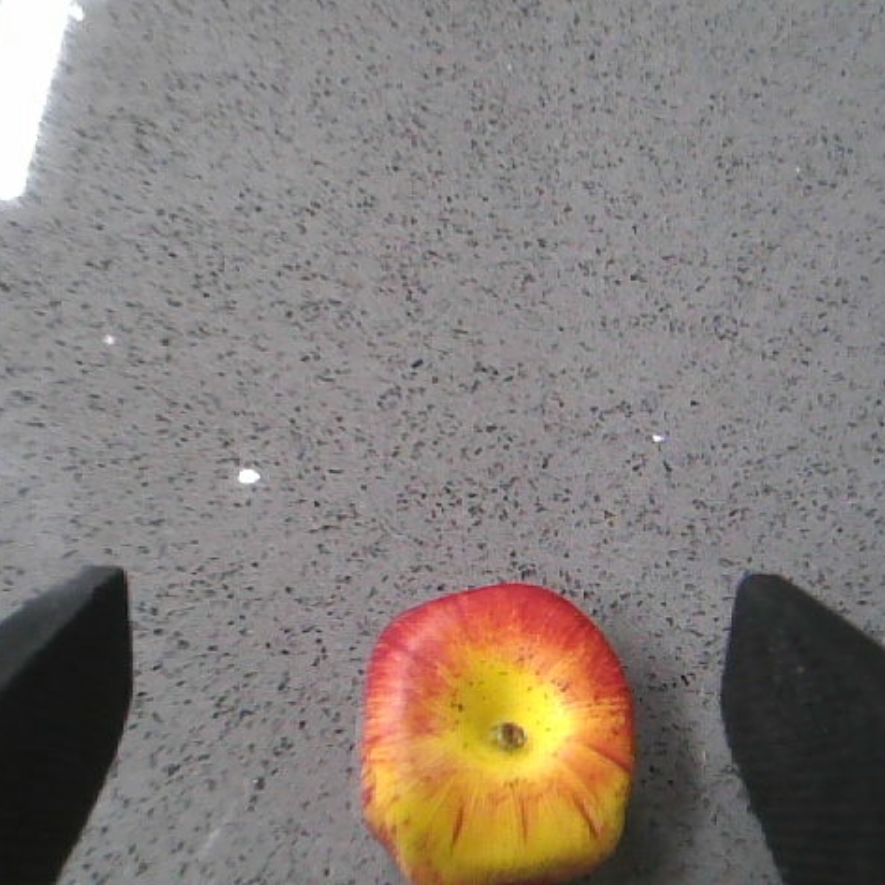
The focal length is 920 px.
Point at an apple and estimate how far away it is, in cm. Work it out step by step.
Position in the image: (498, 708)
Edge pixels: (363, 733), (633, 733)
Size in pixels = 633 − 363 = 270 px
Physical size ≈ 6.3 cm
Distance from the camera = focal length × physical size / size in pixels = 920 × 6.3 / 270 = 21.5 cm
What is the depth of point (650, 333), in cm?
34.2
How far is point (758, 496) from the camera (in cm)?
31.8
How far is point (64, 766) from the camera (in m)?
0.097
